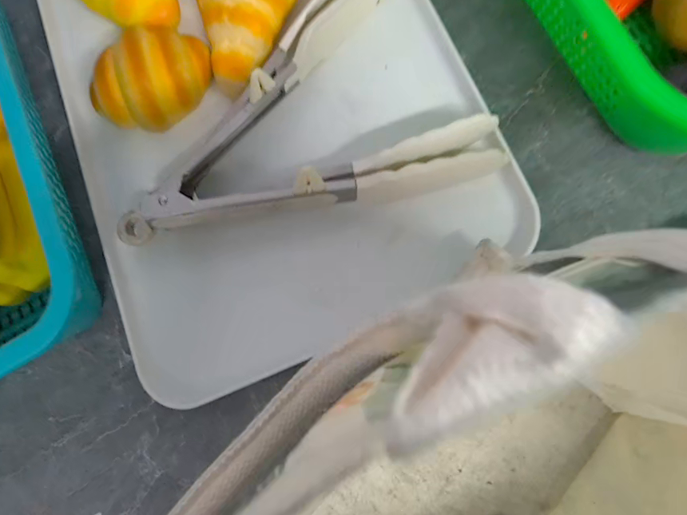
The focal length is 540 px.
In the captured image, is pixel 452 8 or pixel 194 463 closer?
pixel 194 463

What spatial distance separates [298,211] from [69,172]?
176 mm

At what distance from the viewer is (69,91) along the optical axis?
1.265 ft

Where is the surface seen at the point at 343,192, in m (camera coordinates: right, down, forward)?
(-0.002, -0.038, 0.336)

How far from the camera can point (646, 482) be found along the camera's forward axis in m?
0.322

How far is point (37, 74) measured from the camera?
15.84 inches

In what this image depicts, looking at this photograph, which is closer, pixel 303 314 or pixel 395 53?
pixel 303 314

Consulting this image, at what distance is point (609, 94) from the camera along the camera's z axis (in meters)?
0.331

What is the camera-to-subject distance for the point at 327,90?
380mm

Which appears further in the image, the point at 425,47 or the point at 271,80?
the point at 425,47

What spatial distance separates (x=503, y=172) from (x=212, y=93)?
8.16 inches

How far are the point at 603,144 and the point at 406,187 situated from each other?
0.126 meters

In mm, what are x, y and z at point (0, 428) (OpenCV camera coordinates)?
(-241, 112, 349)

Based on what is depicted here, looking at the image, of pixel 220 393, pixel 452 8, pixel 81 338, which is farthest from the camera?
pixel 452 8

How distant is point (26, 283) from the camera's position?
30.7 cm

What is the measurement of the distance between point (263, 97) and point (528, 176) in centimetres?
17.6

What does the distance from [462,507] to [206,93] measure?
30.4 centimetres

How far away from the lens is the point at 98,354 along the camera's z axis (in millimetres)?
354

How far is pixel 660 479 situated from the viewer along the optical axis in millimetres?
322

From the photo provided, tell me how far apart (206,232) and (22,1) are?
0.869 feet

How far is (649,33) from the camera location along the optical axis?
370 mm

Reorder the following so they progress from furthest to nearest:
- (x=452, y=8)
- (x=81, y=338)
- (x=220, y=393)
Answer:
(x=452, y=8) > (x=81, y=338) > (x=220, y=393)

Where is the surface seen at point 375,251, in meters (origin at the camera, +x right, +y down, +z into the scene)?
(0.018, -0.004, 0.353)
